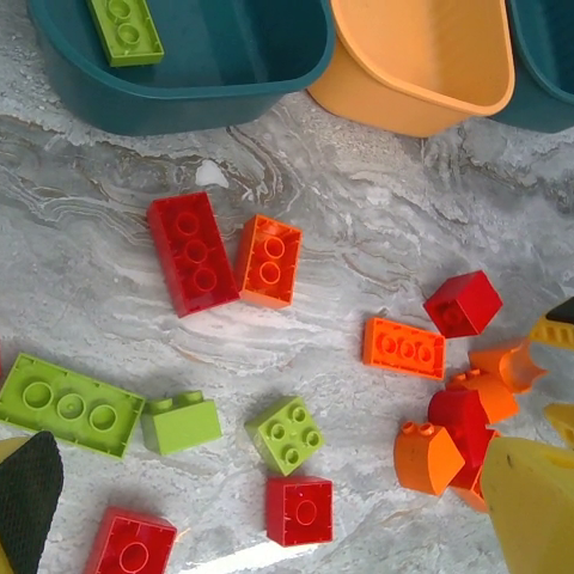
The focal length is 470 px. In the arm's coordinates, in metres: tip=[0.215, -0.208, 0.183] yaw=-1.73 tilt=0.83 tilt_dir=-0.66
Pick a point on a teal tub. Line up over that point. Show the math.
Teal tub: pixel (237, 54)
Going straight down, the gripper lands at: (118, 432)
Error right in the picture: about 0.060 m
Error up in the picture: about 0.240 m
Picture right, in the arm's axes = (cos(yaw), sin(yaw)) = (cos(-1.73), sin(-1.73)) = (-0.159, -0.987)
Picture up, in the arm's axes = (-sin(yaw), cos(yaw)) = (0.987, -0.159)
Move = error right * picture right + error up * picture up = 0.060 * (-0.159, -0.987) + 0.240 * (0.987, -0.159) = (0.227, -0.097) m
New position = tip + move = (0.215, -0.208) + (0.227, -0.097) = (0.442, -0.305) m
Distance to move = sqrt(0.227^2 + (-0.097)^2) = 0.247 m
Lined up to begin with (within 0.02 m)? 0.247 >= 0.02, so no
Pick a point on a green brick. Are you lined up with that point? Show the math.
Green brick: pixel (89, 413)
Going straight down, the gripper lands at: (118, 432)
Error right in the picture: about -0.015 m
Error up in the picture: about 0.010 m
Picture right, in the arm's axes = (cos(yaw), sin(yaw)) = (cos(-1.73), sin(-1.73)) = (-0.159, -0.987)
Picture up, in the arm's axes = (-sin(yaw), cos(yaw)) = (0.987, -0.159)
Move = error right * picture right + error up * picture up = -0.015 * (-0.159, -0.987) + 0.010 * (0.987, -0.159) = (0.012, 0.013) m
New position = tip + move = (0.215, -0.208) + (0.012, 0.013) = (0.227, -0.195) m
Distance to move = sqrt(0.012^2 + 0.013^2) = 0.018 m
Lined up (within 0.02 m)? 0.018 < 0.02, so yes
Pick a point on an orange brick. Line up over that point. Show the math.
Orange brick: pixel (428, 460)
Going straight down, the gripper lands at: (118, 432)
Error right in the picture: about 0.182 m
Error up in the picture: about -0.020 m
Picture right, in the arm's axes = (cos(yaw), sin(yaw)) = (cos(-1.73), sin(-1.73)) = (-0.159, -0.987)
Picture up, in the arm's axes = (-sin(yaw), cos(yaw)) = (0.987, -0.159)
Move = error right * picture right + error up * picture up = 0.182 * (-0.159, -0.987) + (-0.020) * (0.987, -0.159) = (-0.049, -0.176) m
New position = tip + move = (0.215, -0.208) + (-0.049, -0.176) = (0.166, -0.384) m
Distance to move = sqrt((-0.049)^2 + (-0.176)^2) = 0.183 m
Lined up to begin with (within 0.02 m)? 0.183 >= 0.02, so no
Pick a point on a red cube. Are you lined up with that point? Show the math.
Red cube: pixel (465, 304)
Going straight down, the gripper lands at: (118, 432)
Error right in the picture: about 0.224 m
Error up in the picture: about 0.081 m
Picture right, in the arm's axes = (cos(yaw), sin(yaw)) = (cos(-1.73), sin(-1.73)) = (-0.159, -0.987)
Picture up, in the arm's axes = (-sin(yaw), cos(yaw)) = (0.987, -0.159)
Move = error right * picture right + error up * picture up = 0.224 * (-0.159, -0.987) + 0.081 * (0.987, -0.159) = (0.044, -0.234) m
New position = tip + move = (0.215, -0.208) + (0.044, -0.234) = (0.259, -0.442) m
Distance to move = sqrt(0.044^2 + (-0.234)^2) = 0.238 m
Lined up (within 0.02 m)? 0.238 >= 0.02, so no
